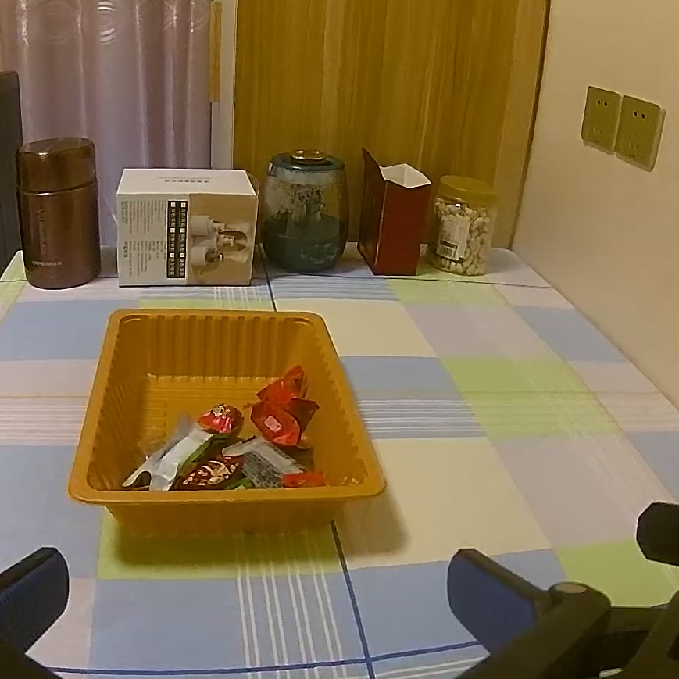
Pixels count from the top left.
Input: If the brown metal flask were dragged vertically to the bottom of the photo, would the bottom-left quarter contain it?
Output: yes
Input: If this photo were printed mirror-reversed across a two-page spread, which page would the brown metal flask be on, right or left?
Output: right
